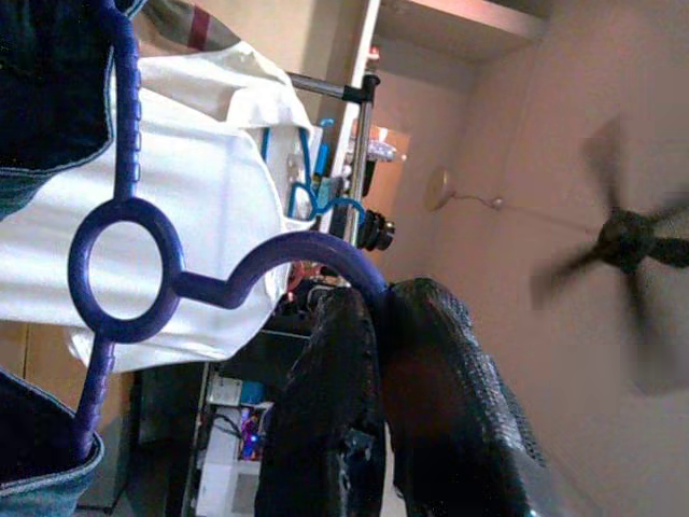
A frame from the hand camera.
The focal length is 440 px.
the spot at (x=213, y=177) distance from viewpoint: 19.8 inches.
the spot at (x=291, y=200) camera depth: 24.4 inches.
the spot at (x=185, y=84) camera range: 19.3 inches.
